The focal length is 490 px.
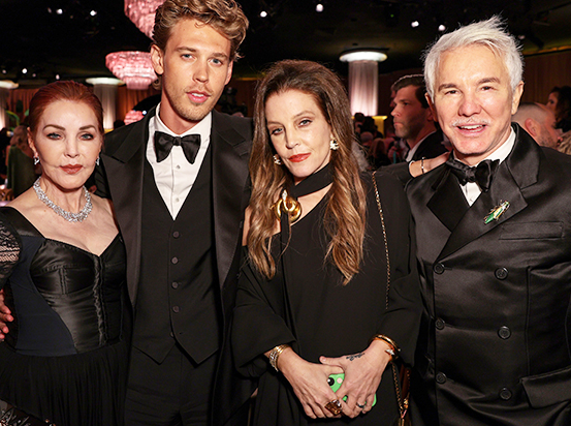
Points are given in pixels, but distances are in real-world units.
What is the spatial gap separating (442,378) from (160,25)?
1709mm

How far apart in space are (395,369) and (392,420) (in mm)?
174

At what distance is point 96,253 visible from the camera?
1.85 metres

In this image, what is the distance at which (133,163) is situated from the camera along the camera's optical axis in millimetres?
1948

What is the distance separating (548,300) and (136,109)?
3832 mm

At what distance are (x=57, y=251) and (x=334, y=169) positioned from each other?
1.03m

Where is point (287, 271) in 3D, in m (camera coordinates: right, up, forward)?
(0.01, -0.20, 1.70)

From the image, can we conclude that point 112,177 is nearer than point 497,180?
No

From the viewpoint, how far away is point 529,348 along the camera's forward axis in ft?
4.99

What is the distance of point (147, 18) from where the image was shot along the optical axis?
220 inches

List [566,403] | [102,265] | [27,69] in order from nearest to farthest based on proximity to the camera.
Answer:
[566,403] < [102,265] < [27,69]

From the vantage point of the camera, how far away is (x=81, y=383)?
5.75 ft

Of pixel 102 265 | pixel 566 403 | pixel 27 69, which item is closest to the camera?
pixel 566 403

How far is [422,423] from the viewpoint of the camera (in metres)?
1.70

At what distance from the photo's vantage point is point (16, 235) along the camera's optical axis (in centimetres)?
168

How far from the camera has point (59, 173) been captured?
1809 mm

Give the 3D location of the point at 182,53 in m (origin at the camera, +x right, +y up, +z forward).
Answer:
(-0.41, 0.64, 1.94)

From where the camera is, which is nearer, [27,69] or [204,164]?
[204,164]

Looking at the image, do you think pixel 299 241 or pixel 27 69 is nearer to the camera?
pixel 299 241

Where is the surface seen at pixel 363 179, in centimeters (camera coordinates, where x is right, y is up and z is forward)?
(28, 12, 179)

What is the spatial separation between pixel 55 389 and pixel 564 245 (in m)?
1.73

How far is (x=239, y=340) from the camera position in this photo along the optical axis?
5.57 ft

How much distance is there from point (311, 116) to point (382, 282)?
62 centimetres
